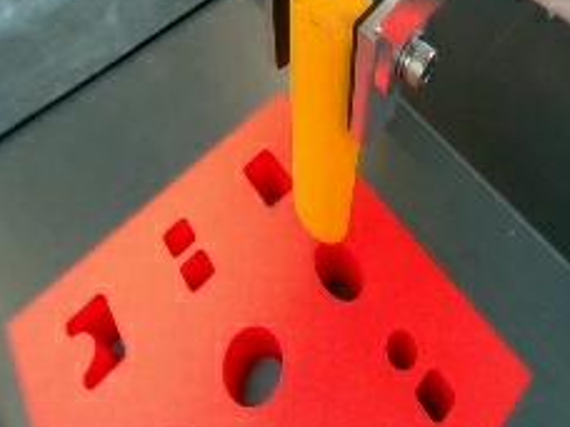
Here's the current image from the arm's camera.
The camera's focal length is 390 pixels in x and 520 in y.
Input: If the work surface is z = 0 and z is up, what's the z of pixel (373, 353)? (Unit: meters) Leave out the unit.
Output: 0.049
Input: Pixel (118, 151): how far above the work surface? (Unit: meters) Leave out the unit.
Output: 0.000
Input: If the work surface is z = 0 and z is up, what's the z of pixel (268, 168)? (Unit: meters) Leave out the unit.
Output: 0.035
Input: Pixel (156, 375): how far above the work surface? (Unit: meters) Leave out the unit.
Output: 0.050
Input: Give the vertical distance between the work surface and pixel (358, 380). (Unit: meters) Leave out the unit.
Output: 0.049
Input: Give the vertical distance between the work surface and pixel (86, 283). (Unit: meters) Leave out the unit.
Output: 0.050
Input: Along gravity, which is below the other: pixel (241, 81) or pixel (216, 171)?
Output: pixel (241, 81)
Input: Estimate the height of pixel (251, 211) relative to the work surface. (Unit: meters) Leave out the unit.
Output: 0.049
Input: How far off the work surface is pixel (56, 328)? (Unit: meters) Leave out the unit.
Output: 0.050
